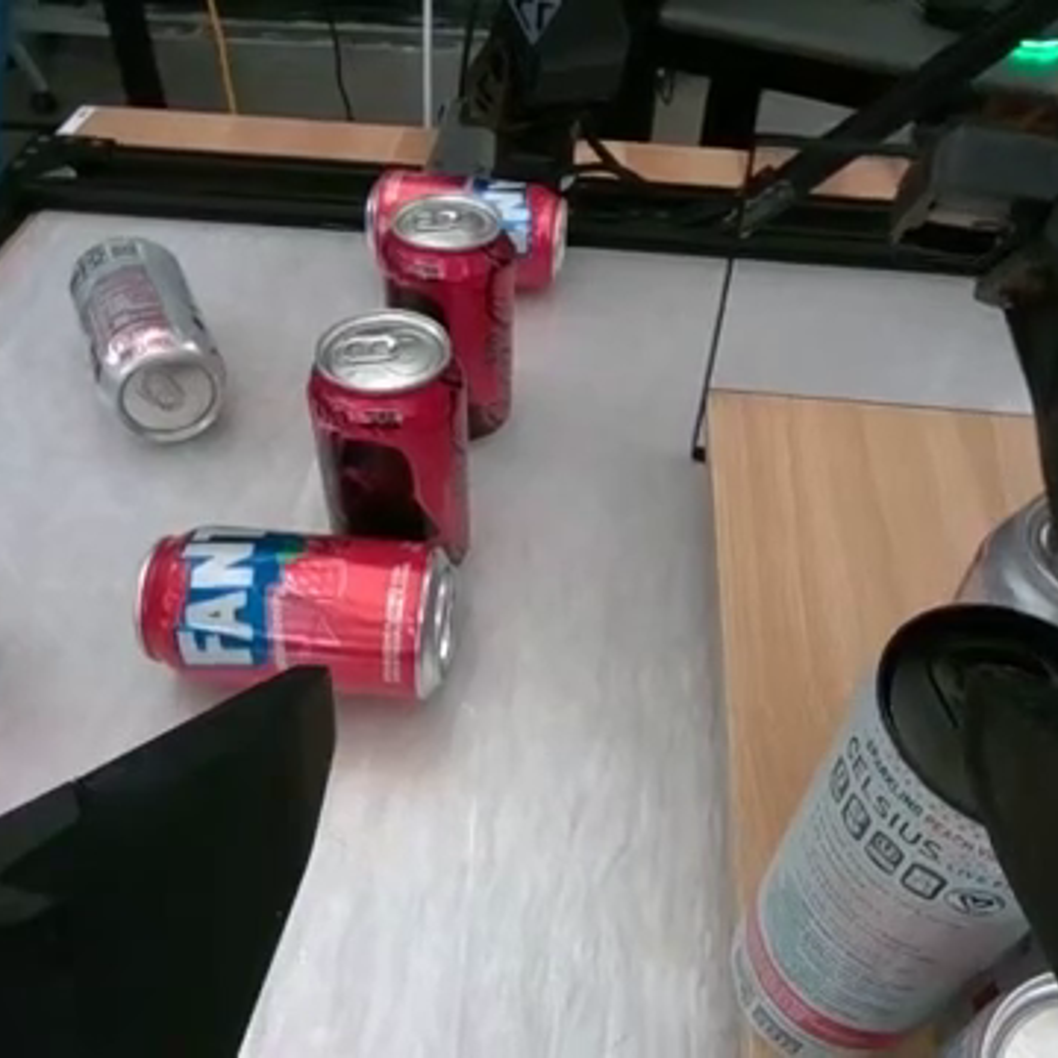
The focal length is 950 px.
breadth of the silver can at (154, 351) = 5.8 centimeters
